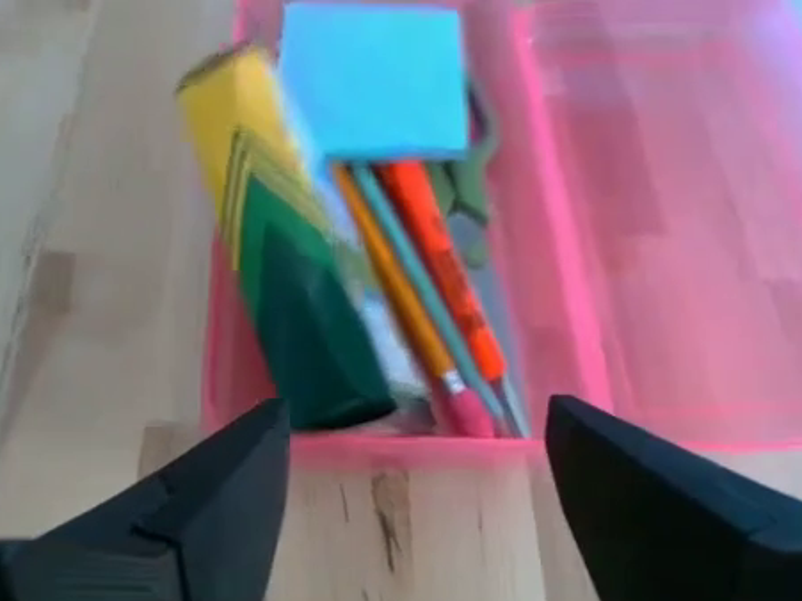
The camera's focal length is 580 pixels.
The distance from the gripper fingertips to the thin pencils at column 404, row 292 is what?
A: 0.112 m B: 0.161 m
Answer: A
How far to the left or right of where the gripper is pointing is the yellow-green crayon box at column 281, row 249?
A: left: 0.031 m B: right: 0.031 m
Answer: A
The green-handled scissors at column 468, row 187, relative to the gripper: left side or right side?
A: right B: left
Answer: A
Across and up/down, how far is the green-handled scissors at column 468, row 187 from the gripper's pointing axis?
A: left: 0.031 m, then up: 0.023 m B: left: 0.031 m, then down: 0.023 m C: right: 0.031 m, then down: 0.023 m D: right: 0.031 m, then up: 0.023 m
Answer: D
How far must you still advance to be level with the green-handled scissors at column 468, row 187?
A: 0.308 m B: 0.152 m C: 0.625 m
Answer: B
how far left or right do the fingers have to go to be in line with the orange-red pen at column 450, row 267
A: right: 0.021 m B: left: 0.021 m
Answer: A
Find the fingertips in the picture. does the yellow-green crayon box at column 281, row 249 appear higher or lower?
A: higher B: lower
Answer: A
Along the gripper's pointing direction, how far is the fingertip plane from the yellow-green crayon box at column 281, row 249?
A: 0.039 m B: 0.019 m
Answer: A
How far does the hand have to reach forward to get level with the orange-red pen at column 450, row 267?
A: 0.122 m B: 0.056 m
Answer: A
